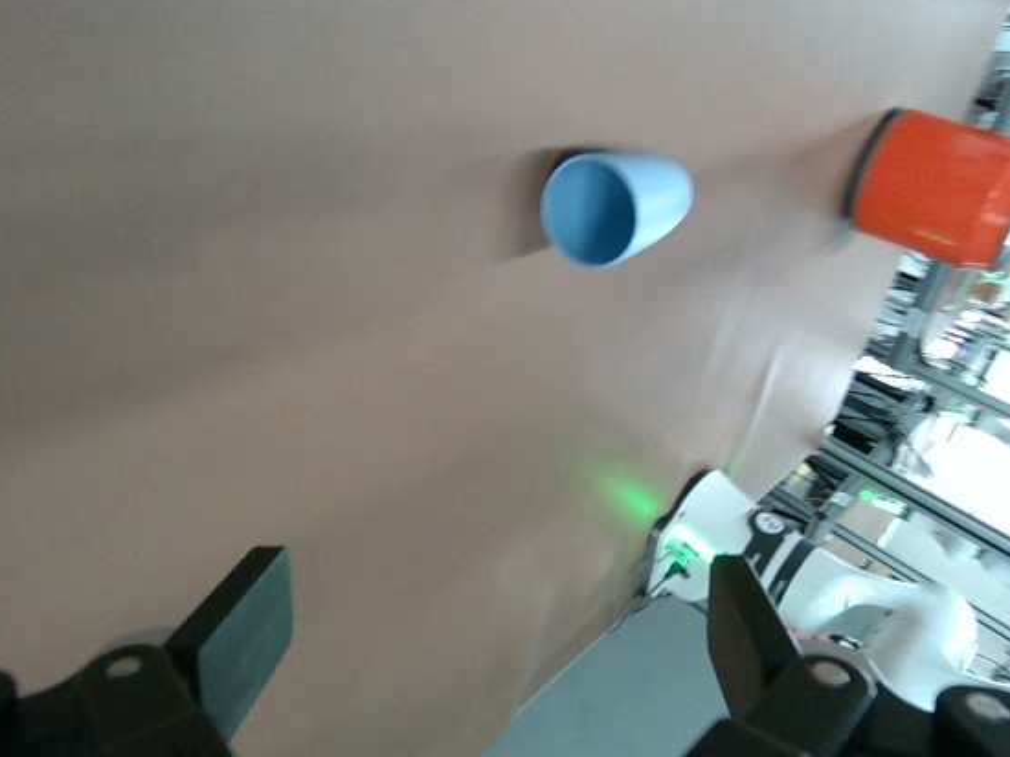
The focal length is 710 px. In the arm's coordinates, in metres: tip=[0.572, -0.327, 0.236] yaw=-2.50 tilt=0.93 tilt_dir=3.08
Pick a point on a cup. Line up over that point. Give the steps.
Cup: at (606, 204)
Where the gripper would land: (110, 245)
Offset right in the picture: about 0.299 m
Offset up in the picture: about -0.086 m, ignoring height (the point only appears above the landing spot because of the viewpoint)
Picture right, in the arm's axes = (cos(yaw), sin(yaw)) = (cos(-2.50), sin(-2.50)) = (-0.801, -0.598)
Picture up, in the arm's axes = (-sin(yaw), cos(yaw)) = (0.598, -0.801)
Move = offset right * picture right + offset up * picture up = 0.299 * (-0.801, -0.598) + (-0.086) * (0.598, -0.801) = (-0.291, -0.110) m
Goal = tip + move = (0.572, -0.327) + (-0.291, -0.110) = (0.281, -0.437) m
Length of the move = sqrt((-0.291)^2 + (-0.110)^2) = 0.311 m
Lined up before moving (within 0.02 m)? 0.311 >= 0.02, so no
